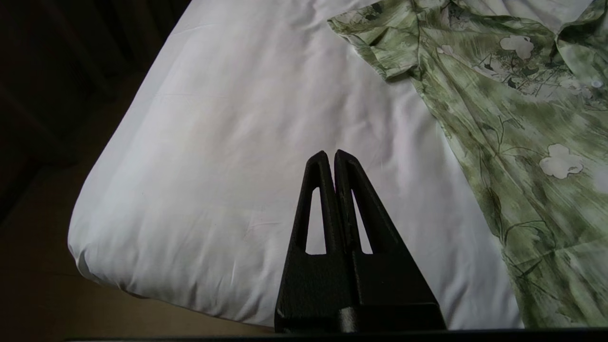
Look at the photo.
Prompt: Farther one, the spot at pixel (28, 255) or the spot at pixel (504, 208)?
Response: Comparing the spot at pixel (28, 255) with the spot at pixel (504, 208), the object at greater depth is the spot at pixel (28, 255).

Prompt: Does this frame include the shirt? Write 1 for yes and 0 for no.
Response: 1

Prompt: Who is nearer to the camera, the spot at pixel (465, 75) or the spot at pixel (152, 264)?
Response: Looking at the spot at pixel (465, 75) and the spot at pixel (152, 264), the camera sits closer to the spot at pixel (152, 264).

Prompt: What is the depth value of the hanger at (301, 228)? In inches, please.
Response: I don't see any hanger in this image.

